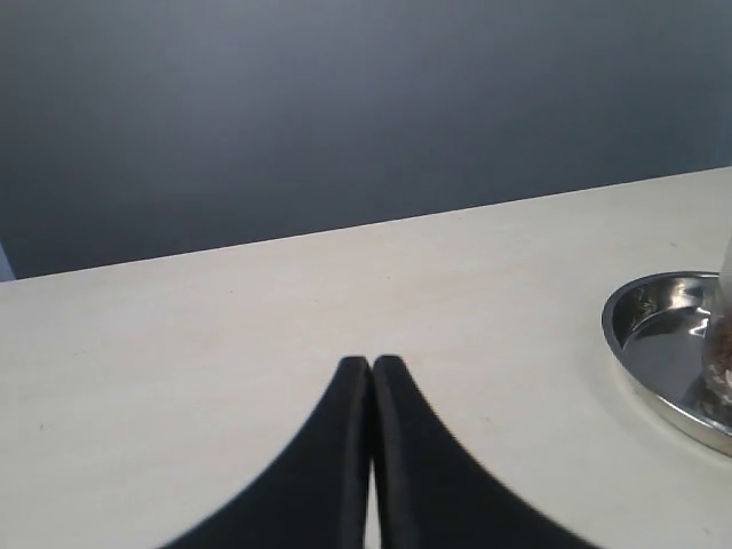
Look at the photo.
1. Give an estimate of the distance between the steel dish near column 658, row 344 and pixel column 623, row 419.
10.8 cm.
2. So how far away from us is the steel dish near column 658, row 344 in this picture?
52.5 cm.
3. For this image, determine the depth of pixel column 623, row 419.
45.3 cm.
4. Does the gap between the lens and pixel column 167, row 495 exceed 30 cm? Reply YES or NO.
YES.
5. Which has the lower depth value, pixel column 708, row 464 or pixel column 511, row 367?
Pixel column 708, row 464.
